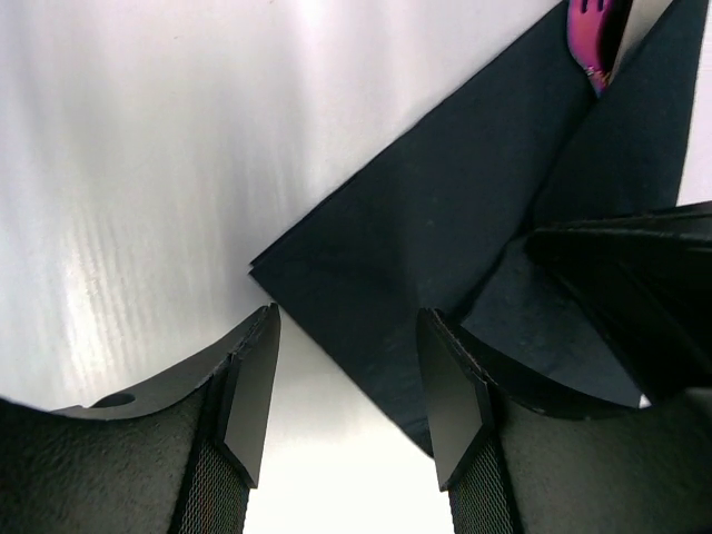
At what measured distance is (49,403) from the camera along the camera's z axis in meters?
0.140

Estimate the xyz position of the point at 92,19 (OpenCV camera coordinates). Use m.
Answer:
(-0.075, -0.071, 0.122)

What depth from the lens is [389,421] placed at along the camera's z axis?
0.567ft

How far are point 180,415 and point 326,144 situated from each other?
0.100 meters

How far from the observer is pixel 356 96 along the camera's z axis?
5.66 inches

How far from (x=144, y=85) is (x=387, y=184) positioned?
3.21 inches

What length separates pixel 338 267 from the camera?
15.4 centimetres

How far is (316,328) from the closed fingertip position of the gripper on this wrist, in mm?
14

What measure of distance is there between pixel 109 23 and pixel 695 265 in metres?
0.173

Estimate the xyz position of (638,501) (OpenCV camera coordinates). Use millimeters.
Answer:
(29, 24, 44)

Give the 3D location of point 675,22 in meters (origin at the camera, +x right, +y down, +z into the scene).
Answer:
(0.114, -0.088, 0.155)

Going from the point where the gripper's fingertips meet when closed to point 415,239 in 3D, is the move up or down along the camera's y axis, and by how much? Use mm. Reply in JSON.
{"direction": "up", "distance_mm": 29}

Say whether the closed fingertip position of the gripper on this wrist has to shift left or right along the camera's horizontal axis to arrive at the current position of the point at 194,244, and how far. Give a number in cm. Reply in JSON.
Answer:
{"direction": "left", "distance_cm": 4.9}

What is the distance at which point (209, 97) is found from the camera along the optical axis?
5.25 inches

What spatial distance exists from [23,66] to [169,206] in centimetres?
5.3

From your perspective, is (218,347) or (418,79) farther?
(418,79)

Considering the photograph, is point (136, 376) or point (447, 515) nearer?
point (136, 376)

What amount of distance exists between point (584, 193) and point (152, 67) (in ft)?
0.514

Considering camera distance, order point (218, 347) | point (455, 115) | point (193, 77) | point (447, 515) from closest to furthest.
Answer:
1. point (218, 347)
2. point (193, 77)
3. point (455, 115)
4. point (447, 515)

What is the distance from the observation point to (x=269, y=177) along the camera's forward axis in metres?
0.143

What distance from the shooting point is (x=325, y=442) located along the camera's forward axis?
168mm

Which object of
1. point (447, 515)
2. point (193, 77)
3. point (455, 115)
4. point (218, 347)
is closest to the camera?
point (218, 347)

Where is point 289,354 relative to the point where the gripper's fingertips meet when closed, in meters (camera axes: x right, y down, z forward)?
(-0.021, 0.012, 0.007)

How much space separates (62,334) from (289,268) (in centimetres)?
7.4

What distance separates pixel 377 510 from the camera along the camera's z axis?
18.0cm

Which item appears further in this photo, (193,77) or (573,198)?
(573,198)

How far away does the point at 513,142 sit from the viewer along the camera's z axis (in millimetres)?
160
